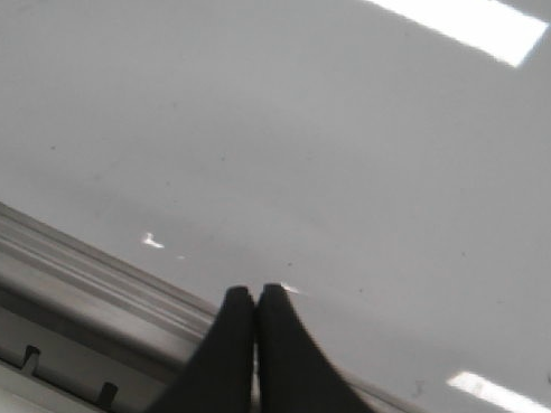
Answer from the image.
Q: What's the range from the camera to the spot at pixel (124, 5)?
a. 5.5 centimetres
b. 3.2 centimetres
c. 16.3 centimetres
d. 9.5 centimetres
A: c.
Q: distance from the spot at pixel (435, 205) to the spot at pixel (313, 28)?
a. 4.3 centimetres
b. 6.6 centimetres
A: b.
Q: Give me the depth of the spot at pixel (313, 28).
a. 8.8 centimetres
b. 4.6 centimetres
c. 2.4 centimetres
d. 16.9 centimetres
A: d.
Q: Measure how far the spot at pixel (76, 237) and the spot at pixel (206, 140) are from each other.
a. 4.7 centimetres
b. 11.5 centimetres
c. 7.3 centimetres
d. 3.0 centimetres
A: a.
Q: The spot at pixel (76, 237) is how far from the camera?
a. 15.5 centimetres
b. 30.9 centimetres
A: a.
